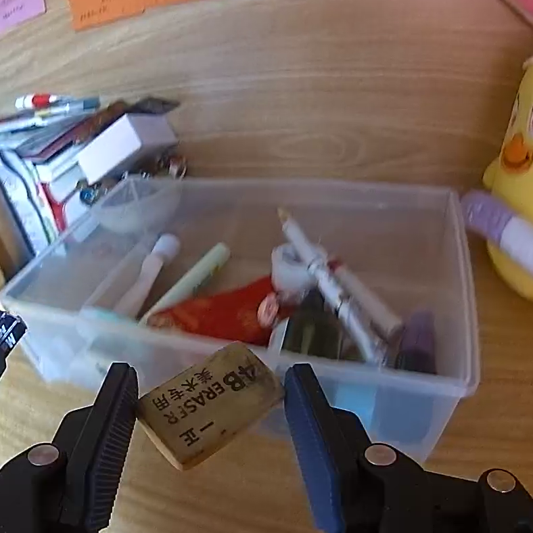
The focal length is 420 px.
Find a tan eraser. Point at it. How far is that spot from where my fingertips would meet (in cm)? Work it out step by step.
Where the fingertips would meet: at (211, 387), depth ≈ 12.9 cm
Tan eraser: at (212, 411), depth ≈ 11.4 cm
Ahead = object depth - fingertip depth = 11.4 - 12.9 = -1.5 cm
Right of the fingertips ≈ 0.0 cm
Down from the fingertips ≈ 0.3 cm
Distance = √(ahead² + right² + down²) = √((-1.5)² + 0.0² + 0.3²) = 1.5 cm
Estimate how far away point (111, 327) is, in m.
0.199
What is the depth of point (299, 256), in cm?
28.6
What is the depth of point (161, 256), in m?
0.339
